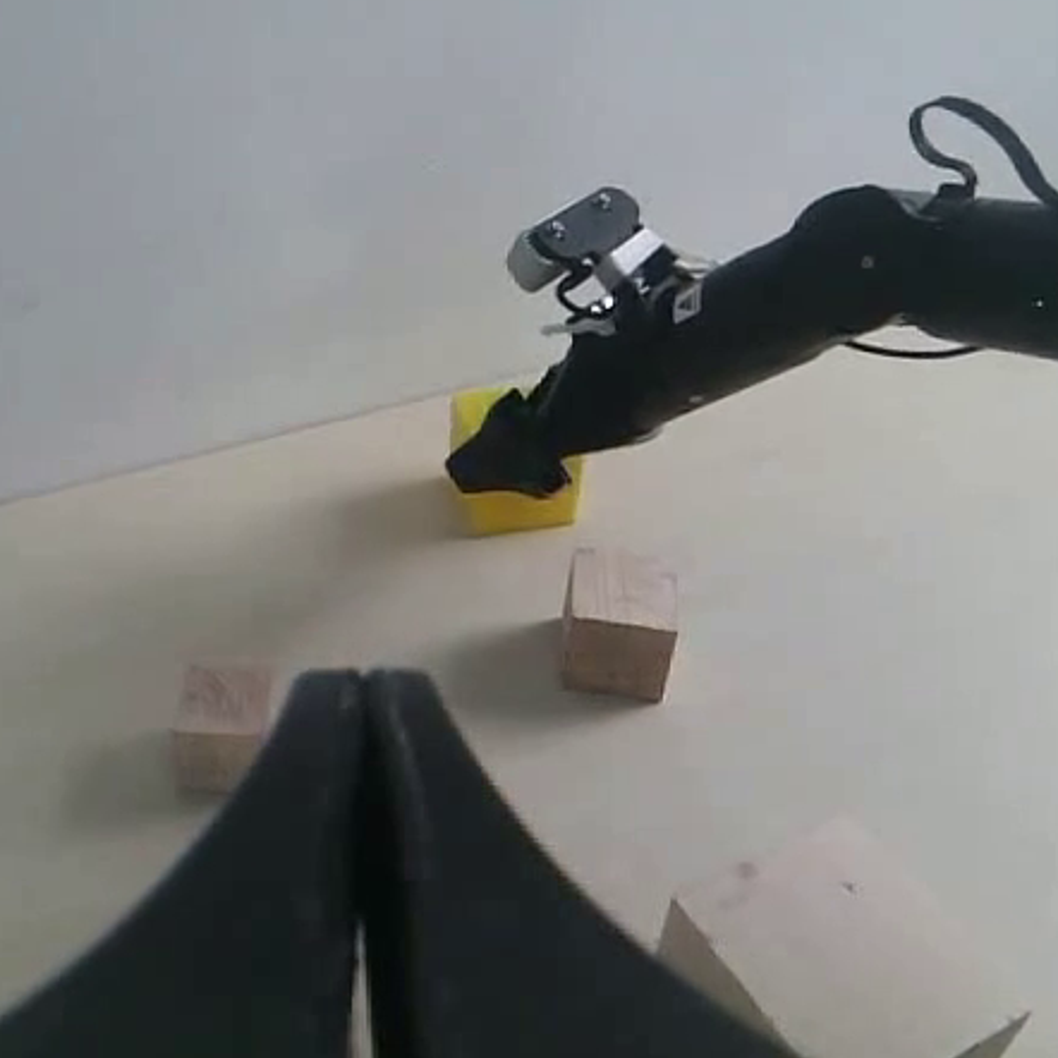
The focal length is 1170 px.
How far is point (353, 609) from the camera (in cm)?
61.9
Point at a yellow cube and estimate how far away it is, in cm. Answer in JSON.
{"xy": [501, 511], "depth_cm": 65.4}
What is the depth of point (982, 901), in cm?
48.7
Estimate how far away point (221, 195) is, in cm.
63.5
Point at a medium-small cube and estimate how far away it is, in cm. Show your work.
Pixel: (226, 712)
Edges: (208, 790), (234, 660)
Size in pixels = √((234 - 208)² + (790 - 660)²) = 133 px
True size ≈ 5.7 cm
Distance = focal length × true size / size in pixels = 1170 × 5.7 / 133 = 50.1 cm
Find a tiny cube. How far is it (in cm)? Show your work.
Pixel: (618, 611)
Edges: (610, 693), (630, 553)
Size in pixels = √((630 - 610)² + (693 - 553)²) = 141 px
True size ≈ 6.8 cm
Distance = focal length × true size / size in pixels = 1170 × 6.8 / 141 = 56.4 cm
